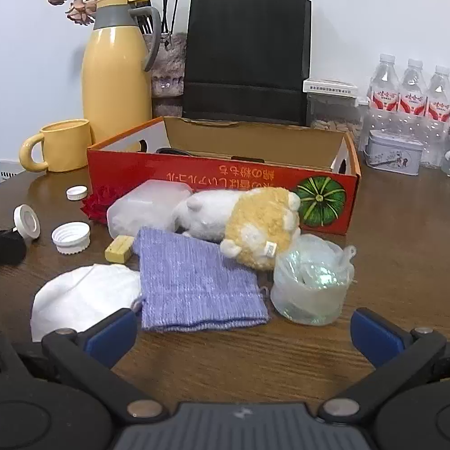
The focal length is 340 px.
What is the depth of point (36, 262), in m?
0.289
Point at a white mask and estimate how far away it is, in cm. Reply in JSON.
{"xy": [84, 292], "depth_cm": 23.4}
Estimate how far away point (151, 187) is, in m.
0.353
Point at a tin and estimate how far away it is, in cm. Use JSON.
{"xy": [392, 155], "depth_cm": 57.4}
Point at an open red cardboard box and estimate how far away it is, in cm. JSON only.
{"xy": [219, 180], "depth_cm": 36.0}
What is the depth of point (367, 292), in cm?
27.5
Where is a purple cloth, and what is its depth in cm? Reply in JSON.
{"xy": [196, 283], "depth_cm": 24.9}
